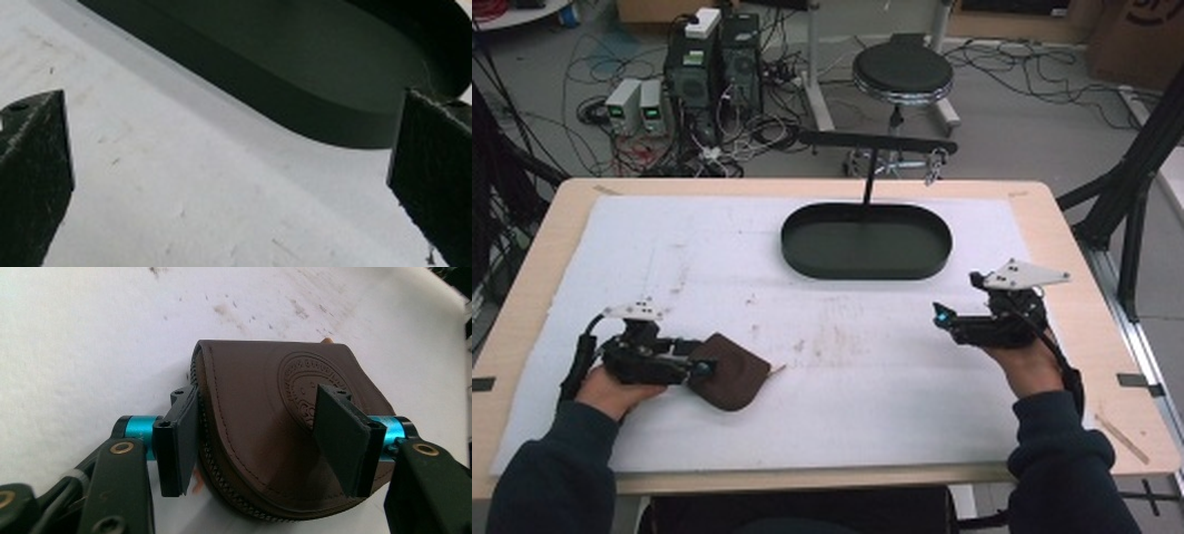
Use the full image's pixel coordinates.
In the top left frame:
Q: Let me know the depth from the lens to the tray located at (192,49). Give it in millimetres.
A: 253 millimetres.
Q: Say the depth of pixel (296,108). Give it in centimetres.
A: 23.8 centimetres.
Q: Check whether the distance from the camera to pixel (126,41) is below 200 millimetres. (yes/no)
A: No.
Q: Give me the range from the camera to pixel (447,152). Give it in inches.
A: 3.7 inches.
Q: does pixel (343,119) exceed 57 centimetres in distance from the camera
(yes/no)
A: No.
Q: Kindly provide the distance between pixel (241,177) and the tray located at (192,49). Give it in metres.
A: 0.079 metres.
